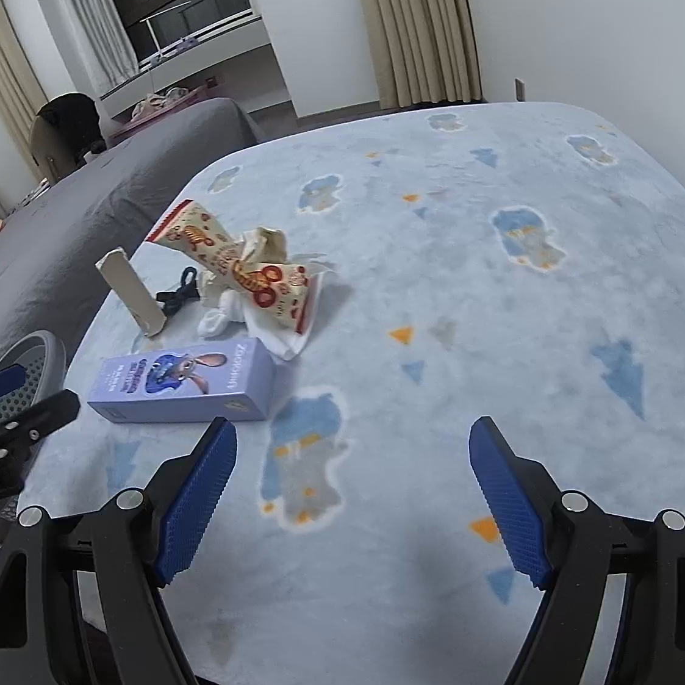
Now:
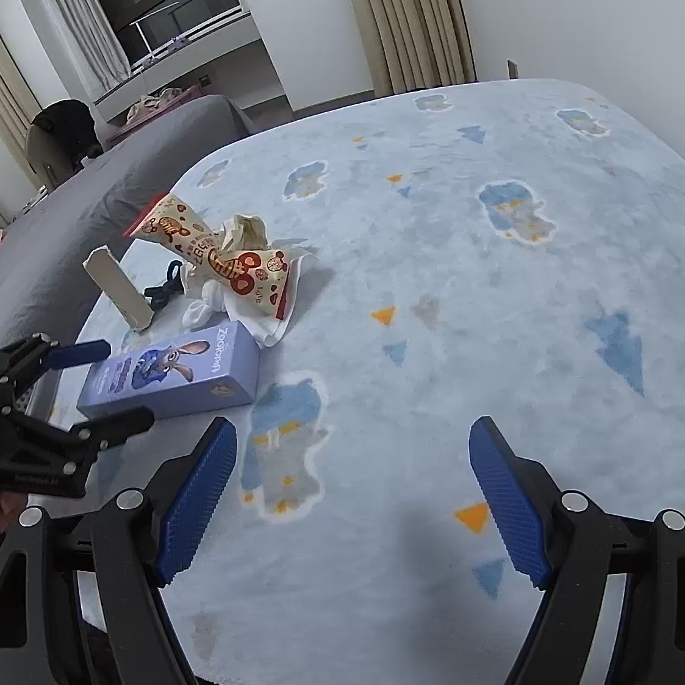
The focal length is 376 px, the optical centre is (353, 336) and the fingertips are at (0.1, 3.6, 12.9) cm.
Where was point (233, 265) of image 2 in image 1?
[256, 278]
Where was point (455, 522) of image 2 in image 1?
[470, 532]
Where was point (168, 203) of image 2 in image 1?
[192, 211]
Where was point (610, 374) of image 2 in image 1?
[613, 398]
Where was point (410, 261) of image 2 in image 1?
[427, 283]
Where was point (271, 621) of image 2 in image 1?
[289, 627]
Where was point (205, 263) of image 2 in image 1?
[229, 274]
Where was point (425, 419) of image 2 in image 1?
[442, 436]
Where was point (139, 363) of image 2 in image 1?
[154, 367]
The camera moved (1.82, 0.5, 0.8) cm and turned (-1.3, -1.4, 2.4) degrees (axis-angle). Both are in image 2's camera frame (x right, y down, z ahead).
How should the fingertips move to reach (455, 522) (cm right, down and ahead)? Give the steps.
Same point in image 1: (470, 532)
Lens distortion: too large to triangulate
Depth ~ 15.2 cm
Right of the camera ~ 4.6 cm
Down from the camera ~ 8.5 cm
From the fingertips = (right, down, depth) - fingertips = (4.6, 8.5, 15.2) - (0.1, 3.6, 12.9) = (4.5, 4.9, 2.3) cm
Between the fingers? no
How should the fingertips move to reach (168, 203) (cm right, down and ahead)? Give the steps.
Same point in image 1: (192, 211)
Lens distortion: too large to triangulate
Depth ~ 22.7 cm
Right of the camera ~ -12.9 cm
Down from the camera ~ -9.3 cm
From the fingertips = (right, down, depth) - fingertips = (-12.9, -9.3, 22.7) - (0.1, 3.6, 12.9) = (-13.0, -12.9, 9.8) cm
Between the fingers? no
